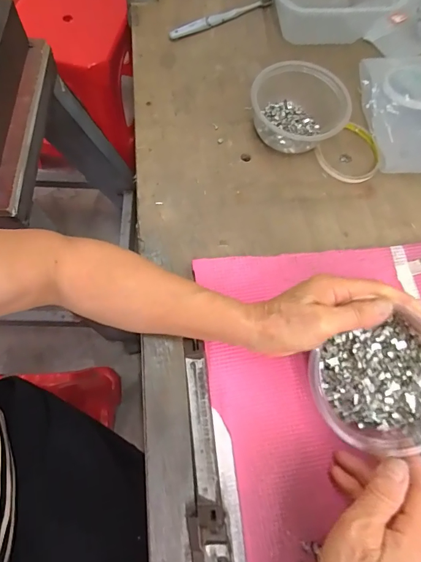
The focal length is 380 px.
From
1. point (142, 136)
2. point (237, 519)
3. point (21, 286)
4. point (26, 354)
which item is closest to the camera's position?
point (21, 286)

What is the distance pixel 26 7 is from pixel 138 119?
0.657 meters

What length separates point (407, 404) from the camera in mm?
354

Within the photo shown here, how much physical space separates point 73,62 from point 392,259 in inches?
30.27

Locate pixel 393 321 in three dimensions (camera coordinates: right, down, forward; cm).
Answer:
(15.5, 2.9, 35.6)

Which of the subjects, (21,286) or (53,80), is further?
(53,80)

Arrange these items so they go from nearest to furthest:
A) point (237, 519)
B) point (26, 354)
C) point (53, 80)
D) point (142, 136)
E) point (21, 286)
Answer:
point (21, 286)
point (237, 519)
point (142, 136)
point (53, 80)
point (26, 354)

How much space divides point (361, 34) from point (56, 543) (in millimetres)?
749

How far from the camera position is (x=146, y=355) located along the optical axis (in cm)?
39.8

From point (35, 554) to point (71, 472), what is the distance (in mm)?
80

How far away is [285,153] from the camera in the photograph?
47.2cm

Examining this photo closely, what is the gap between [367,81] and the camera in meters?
0.474

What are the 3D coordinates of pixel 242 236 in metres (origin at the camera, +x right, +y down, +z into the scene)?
(0.035, -0.056, 0.442)

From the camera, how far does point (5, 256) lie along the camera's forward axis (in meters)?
0.321

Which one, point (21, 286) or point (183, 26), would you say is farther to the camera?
point (183, 26)

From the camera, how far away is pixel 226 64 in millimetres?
499

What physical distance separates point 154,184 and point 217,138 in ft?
0.342

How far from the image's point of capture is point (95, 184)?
0.999 meters

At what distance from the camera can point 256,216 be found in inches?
17.75

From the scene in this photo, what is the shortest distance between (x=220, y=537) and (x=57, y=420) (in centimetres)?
27.5

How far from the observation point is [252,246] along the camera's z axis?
1.446 ft

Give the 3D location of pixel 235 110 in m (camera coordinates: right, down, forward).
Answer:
(0.032, -0.230, 0.483)
